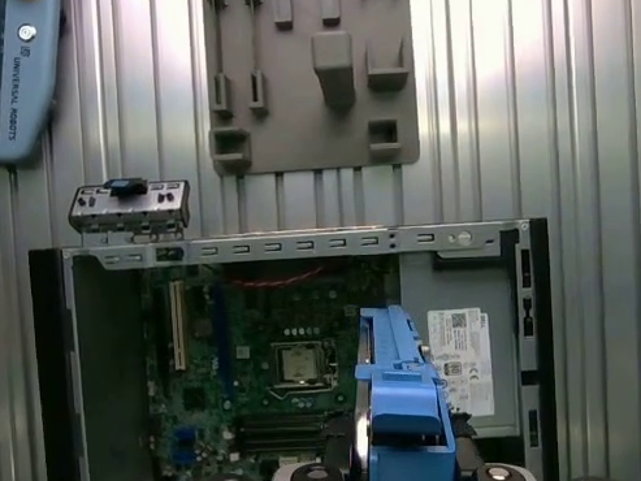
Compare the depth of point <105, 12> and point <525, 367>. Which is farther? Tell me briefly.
Point <105, 12> lies farther out.
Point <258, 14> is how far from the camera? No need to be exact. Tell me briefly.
Its depth is about 51 centimeters.
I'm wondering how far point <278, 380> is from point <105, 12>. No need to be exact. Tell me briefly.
Close to 41 centimeters.
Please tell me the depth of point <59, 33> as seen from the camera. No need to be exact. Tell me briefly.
Close to 54 centimeters.
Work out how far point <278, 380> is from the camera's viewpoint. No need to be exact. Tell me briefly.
Its depth is about 51 centimeters.
